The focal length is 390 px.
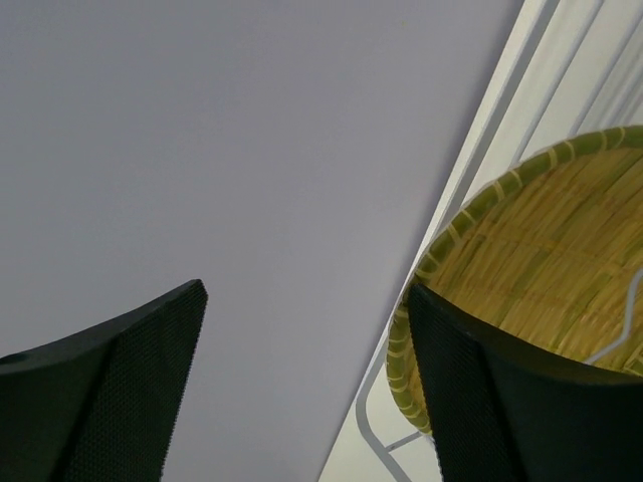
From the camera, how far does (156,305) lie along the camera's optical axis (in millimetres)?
115

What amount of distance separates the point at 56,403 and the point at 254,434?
1.128 feet

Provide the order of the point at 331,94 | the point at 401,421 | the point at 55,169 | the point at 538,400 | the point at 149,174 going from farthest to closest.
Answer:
1. the point at 401,421
2. the point at 331,94
3. the point at 149,174
4. the point at 55,169
5. the point at 538,400

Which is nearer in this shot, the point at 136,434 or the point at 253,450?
the point at 136,434

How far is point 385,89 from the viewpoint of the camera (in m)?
0.28

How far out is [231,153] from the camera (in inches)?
9.37

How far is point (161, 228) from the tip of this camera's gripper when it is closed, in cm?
12.6

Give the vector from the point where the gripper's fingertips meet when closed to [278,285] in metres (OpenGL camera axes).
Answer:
(-0.026, -0.015, -0.158)

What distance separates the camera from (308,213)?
0.29 metres

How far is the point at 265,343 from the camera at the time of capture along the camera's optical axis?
0.33 meters

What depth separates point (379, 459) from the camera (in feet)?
1.27

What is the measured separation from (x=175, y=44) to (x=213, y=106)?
0.04 meters

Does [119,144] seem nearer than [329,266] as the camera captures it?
Yes

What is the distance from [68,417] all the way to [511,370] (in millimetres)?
82

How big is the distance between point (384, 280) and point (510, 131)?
0.545 feet

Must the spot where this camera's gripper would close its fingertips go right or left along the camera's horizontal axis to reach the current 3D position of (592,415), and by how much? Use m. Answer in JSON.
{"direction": "right", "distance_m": 0.040}

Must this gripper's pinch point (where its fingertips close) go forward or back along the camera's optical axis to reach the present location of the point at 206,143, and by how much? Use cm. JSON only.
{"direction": "forward", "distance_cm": 7.7}

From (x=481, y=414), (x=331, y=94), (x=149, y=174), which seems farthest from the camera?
(x=331, y=94)

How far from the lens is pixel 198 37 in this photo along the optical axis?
200 millimetres

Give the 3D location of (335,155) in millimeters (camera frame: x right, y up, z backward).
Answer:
(11, 63, -281)

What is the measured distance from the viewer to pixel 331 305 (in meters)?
0.35

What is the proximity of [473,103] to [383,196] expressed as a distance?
0.10 metres

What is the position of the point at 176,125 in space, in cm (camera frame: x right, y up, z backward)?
(-7.8, 6.5, -21.3)

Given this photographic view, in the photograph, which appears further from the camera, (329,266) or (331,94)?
(329,266)

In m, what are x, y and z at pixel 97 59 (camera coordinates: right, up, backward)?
(-0.104, 0.086, -0.181)

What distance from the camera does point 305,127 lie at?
25.8 cm
